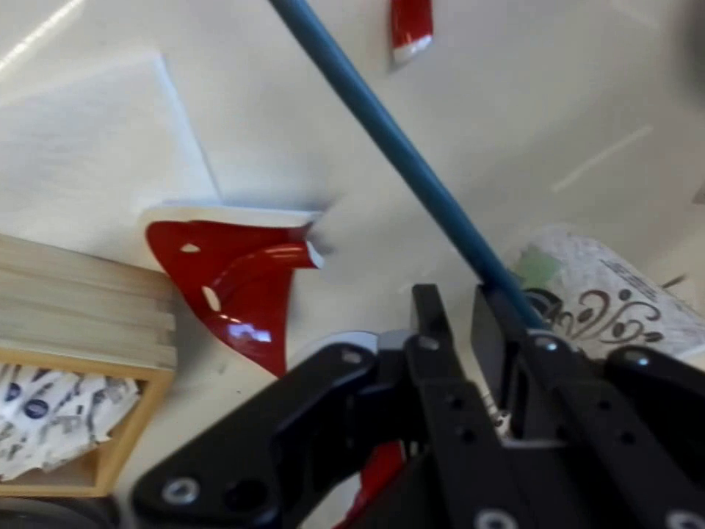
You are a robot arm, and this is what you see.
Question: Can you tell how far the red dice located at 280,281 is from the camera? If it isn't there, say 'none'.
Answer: none

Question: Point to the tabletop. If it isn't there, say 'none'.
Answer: 529,95

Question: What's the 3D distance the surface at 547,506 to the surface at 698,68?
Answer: 27.5cm

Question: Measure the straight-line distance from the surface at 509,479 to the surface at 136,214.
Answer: 20.1cm

